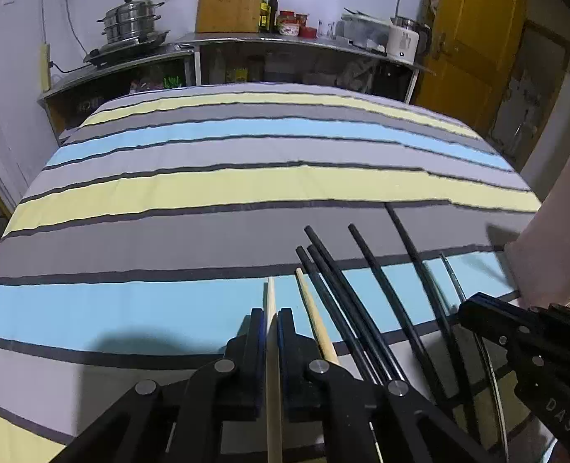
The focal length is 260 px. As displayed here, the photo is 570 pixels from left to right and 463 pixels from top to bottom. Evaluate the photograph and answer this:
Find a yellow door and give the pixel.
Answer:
(466, 39)

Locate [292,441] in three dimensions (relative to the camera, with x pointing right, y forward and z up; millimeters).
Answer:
(5, 88, -96)

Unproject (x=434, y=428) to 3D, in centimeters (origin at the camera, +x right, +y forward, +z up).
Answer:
(4.2, 4.4, -5.2)

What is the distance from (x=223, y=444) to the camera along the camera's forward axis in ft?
0.273

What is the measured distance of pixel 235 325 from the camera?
4.85 inches

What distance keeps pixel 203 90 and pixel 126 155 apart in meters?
0.205

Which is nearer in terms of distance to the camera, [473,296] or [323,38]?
[473,296]

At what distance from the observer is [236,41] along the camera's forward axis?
0.765 meters

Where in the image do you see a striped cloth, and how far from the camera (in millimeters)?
(192, 192), 184 millimeters

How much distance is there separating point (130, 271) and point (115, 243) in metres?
0.029

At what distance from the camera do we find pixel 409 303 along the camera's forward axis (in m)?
0.141

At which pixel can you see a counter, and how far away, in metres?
(241, 37), 0.812 metres

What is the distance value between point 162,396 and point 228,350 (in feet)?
0.106

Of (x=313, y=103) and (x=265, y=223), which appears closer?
(x=265, y=223)

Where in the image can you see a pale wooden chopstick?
[271, 296]

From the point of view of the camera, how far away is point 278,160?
22.1 centimetres

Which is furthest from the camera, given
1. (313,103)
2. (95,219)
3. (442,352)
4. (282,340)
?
(313,103)

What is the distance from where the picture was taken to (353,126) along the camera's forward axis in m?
0.291

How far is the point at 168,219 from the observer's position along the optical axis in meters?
0.164

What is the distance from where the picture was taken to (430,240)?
0.178 metres

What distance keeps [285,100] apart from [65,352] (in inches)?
14.54
